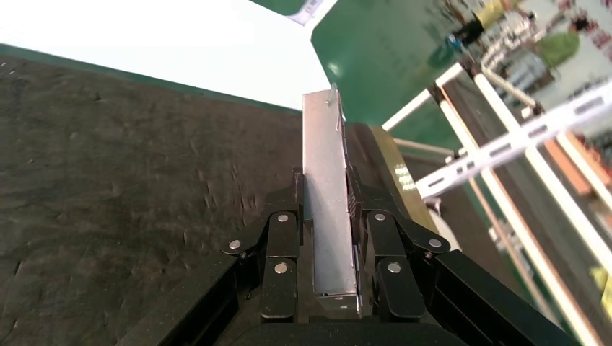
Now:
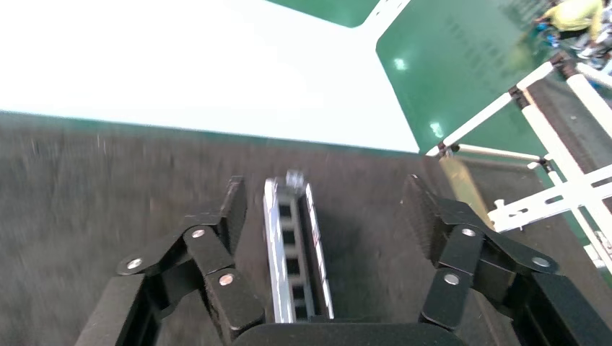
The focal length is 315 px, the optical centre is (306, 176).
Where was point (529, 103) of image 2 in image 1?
[444, 98]
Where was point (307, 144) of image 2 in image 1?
[244, 100]
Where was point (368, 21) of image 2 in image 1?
[303, 10]
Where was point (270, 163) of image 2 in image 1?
[207, 113]
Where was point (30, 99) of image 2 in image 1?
out of view
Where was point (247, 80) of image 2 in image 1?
[180, 49]
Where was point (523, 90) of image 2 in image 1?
[440, 87]
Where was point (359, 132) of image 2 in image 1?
hidden
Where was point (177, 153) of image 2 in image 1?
[105, 91]
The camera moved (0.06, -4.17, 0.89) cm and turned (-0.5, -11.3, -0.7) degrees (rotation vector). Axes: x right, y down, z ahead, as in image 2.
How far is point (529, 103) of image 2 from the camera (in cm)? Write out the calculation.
Match in image 1: (444, 98)
Lens distortion: small
Corrected for the turn = (444, 98) rotated by (0.5, 11.3, 0.7) degrees = (528, 88)
Parallax in y = 88 - 103 = -15 px
Pixels from centre = 88 - 176 = -88 px
Depth = (focal length * move down - pixels from centre * move ahead) / parallax = (315 * (-4.17) - (-88) * 0.89) / (-15) = (-1313.55 - (-78.32)) / (-15) = -1235.23 / (-15) = 82.3 cm
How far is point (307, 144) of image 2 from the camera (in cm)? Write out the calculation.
Match in image 1: (244, 100)
Lens distortion: small
Corrected for the turn = (244, 100) rotated by (0.5, 11.3, 0.7) degrees = (308, 98)
Parallax in y = 98 - 144 = -46 px
Pixels from centre = 98 - 176 = -78 px
Depth = (focal length * move down - pixels from centre * move ahead) / parallax = (315 * (-4.17) - (-78) * 0.89) / (-46) = (-1313.55 - (-69.42)) / (-46) = -1244.13 / (-46) = 27.0 cm
